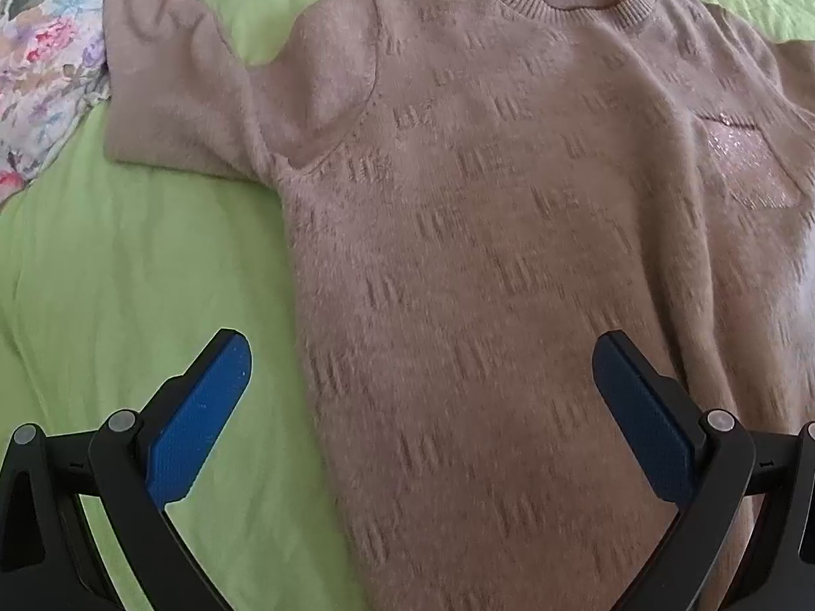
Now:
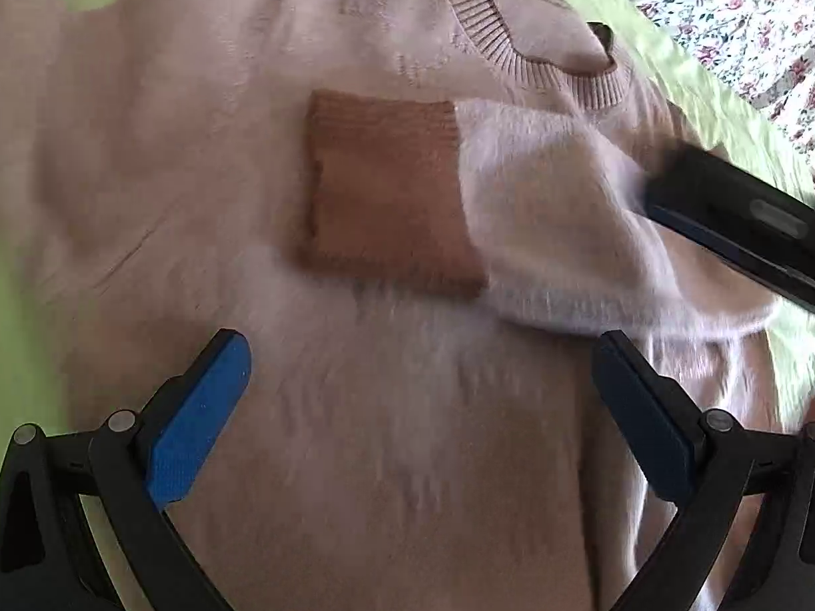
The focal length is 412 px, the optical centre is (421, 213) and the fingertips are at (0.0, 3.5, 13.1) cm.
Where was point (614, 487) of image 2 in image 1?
[675, 269]
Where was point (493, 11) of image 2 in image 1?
out of view
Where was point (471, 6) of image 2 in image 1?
out of view
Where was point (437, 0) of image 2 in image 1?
out of view
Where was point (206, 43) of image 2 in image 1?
[342, 60]
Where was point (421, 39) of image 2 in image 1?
[479, 21]
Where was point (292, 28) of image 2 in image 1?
[392, 39]
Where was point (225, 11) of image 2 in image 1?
[347, 40]
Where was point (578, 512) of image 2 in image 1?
[649, 294]
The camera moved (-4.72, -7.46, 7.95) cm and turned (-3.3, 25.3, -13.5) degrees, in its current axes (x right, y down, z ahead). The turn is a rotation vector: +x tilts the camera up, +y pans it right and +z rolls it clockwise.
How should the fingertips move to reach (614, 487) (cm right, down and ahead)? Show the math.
Same point in image 1: (675, 269)
Lens distortion: too large to triangulate
Estimated depth ≈ 12.5 cm
Right of the camera ≈ 7.8 cm
Down from the camera ≈ 11.0 cm
From the fingertips = (right, down, depth) - fingertips = (7.8, 11.0, 12.5) - (0.0, 3.5, 13.1) = (7.8, 7.5, -0.6) cm
Between the fingers? no
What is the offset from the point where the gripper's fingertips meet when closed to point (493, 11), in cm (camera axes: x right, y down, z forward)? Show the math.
Same point in image 1: out of view, so can't triangulate
Estimated depth ≈ 22.6 cm
Right of the camera ≈ 4.4 cm
Down from the camera ≈ -12.3 cm
From the fingertips = (right, down, depth) - fingertips = (4.4, -12.3, 22.6) - (0.0, 3.5, 13.1) = (4.4, -15.8, 9.5) cm
Between the fingers? no
